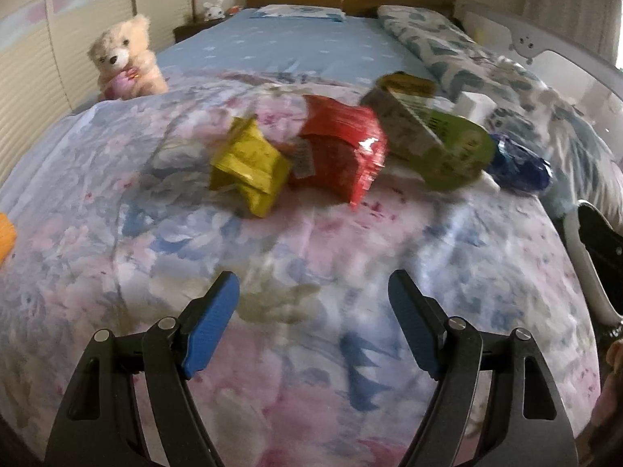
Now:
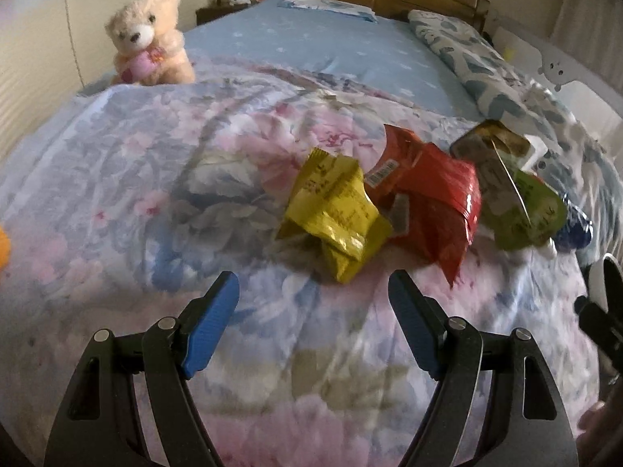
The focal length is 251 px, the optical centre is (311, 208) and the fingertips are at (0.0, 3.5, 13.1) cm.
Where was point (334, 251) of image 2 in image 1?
[245, 186]
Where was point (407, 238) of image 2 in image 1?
[317, 178]
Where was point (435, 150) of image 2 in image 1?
[332, 102]
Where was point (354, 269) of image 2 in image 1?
[266, 203]
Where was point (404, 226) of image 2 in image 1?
[309, 166]
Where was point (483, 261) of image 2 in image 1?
[409, 199]
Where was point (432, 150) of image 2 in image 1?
[329, 102]
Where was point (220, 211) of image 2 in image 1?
[174, 178]
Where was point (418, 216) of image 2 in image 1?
[321, 157]
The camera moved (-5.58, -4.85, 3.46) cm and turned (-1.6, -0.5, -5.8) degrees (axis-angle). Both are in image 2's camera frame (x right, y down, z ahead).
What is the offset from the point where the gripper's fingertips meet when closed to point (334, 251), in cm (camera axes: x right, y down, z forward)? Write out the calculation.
Same point in image 1: (245, 186)
Lens distortion: small
Without the rotation = (245, 186) rotated by (1.6, 0.5, 5.8) degrees = (250, 173)
Shift in x = 250 - 334 = -84 px
Pixels from centre = 250 - 311 = -61 px
Depth = (focal length * move right - pixels from centre * move ahead) / shift = (251 * (-5.58) - (-61) * 3.46) / (-84) = (-1400.58 - (-211.06)) / (-84) = -1189.52 / (-84) = 14.2 cm
Right of the camera = (x - centre x) * depth / focal length = (334 - 311) * 14.2 / 251 = 1.3 cm
Down from the camera = (y - centre y) * depth / focal length = (251 - 208) * 14.2 / 251 = 2.4 cm
From the fingertips = (right, down, depth) - fingertips = (1.3, 2.4, 14.2) - (0.0, 3.5, 13.1) = (1.3, -1.1, 1.1) cm
If I closed now, would that point be between the fingertips? maybe
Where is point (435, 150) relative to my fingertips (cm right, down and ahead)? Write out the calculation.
Same point in image 1: (332, 102)
Lens distortion: too large to triangulate
Estimated depth ~ 14.6 cm
Right of the camera ~ 8.0 cm
Down from the camera ~ -3.8 cm
From the fingertips = (right, down, depth) - fingertips = (8.0, -3.8, 14.6) - (0.0, 3.5, 13.1) = (8.0, -7.3, 1.5) cm
If I closed now, would that point be between the fingertips? no
